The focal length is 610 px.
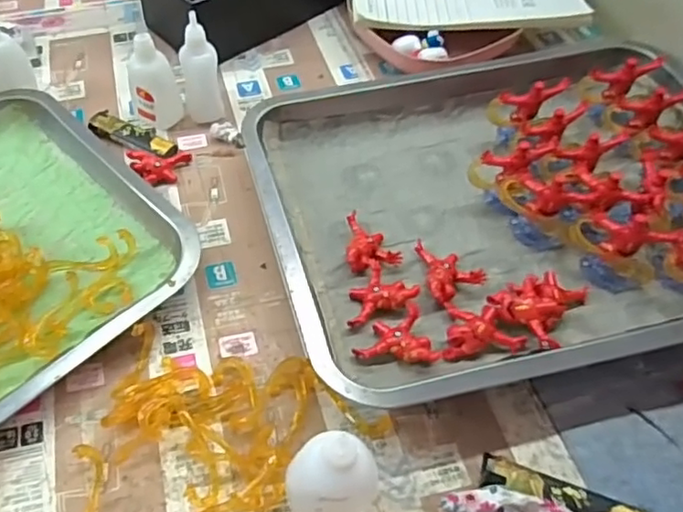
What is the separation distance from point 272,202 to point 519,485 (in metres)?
0.215

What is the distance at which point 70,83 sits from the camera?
51.2 cm

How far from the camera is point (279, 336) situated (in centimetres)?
38.7

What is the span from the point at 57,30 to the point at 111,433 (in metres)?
0.419

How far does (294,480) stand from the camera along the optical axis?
11.85 inches

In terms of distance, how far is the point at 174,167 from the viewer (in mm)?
458

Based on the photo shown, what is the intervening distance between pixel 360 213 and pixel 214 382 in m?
0.165

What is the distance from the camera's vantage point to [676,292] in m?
0.426

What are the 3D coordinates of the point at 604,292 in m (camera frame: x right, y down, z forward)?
(0.165, 0.022, 0.426)

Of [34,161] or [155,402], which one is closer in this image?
[155,402]

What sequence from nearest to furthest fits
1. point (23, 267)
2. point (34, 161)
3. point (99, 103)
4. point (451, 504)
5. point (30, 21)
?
point (451, 504), point (23, 267), point (34, 161), point (99, 103), point (30, 21)

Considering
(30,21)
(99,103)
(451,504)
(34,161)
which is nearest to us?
(451,504)

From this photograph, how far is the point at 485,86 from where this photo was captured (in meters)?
0.511

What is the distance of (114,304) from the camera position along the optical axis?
38.4cm

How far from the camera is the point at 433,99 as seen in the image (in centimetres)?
50.3

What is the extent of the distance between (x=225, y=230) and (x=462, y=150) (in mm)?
199

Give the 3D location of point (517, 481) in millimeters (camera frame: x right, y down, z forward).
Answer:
(88, 116, 339)

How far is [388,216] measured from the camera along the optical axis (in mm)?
448

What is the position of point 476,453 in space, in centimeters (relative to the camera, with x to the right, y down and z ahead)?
(7.2, 10.9, 35.9)

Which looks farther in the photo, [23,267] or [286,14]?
[286,14]

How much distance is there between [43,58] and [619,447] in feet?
1.775

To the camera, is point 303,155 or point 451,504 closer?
point 451,504

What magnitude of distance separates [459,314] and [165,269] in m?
0.191
